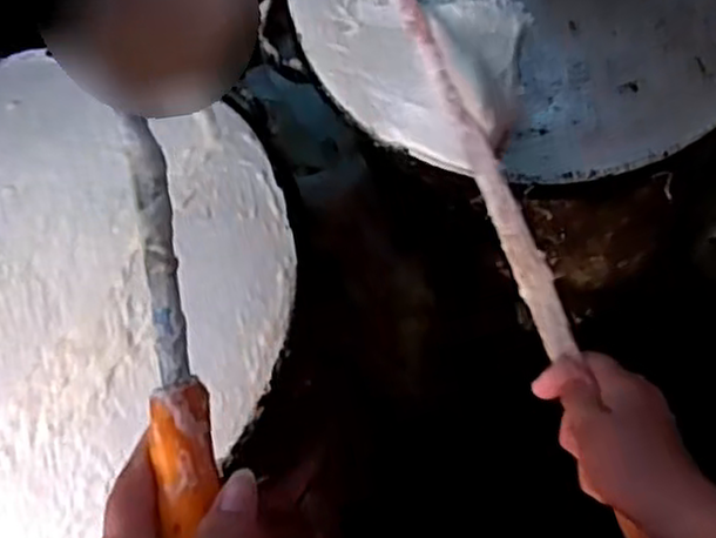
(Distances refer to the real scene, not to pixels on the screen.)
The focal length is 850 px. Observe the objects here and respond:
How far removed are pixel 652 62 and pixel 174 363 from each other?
1.233 ft

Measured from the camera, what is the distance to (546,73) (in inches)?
22.50

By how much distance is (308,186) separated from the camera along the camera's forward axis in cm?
87.1

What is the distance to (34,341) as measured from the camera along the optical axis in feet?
1.908

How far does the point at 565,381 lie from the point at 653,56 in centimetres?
24.0

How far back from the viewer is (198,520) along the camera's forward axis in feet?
1.223

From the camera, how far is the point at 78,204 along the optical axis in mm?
605

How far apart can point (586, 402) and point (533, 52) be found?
0.820 feet

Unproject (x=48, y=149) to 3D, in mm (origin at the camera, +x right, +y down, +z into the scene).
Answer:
(-207, -84, 627)

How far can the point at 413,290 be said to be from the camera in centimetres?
97.0

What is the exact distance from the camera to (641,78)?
55.9 cm

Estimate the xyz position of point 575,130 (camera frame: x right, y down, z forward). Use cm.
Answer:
(15.0, -9.5, 56.0)

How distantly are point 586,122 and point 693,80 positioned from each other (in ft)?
0.270

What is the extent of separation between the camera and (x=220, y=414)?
1.809 ft

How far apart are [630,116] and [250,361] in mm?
299

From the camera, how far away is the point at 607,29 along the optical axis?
570 mm

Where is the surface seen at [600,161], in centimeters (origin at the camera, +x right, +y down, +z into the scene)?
(16.5, -7.3, 55.3)

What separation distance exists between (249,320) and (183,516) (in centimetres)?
20.2
